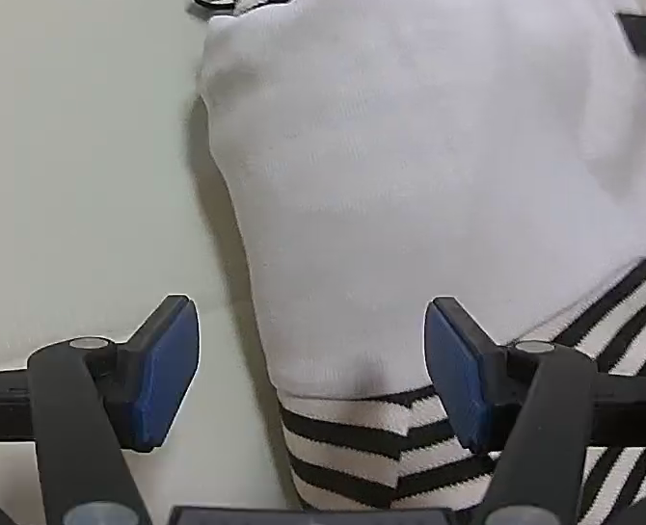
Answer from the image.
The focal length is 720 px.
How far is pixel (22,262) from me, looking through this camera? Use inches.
roughly 9.3 in
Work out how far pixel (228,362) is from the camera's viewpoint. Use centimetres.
roughly 25.6 cm
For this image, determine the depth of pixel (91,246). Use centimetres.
roughly 25.1 cm
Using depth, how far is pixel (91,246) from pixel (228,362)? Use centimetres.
roughly 6.4 cm
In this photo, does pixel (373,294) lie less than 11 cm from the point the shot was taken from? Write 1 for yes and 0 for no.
0
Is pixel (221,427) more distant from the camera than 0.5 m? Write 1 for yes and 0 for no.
0
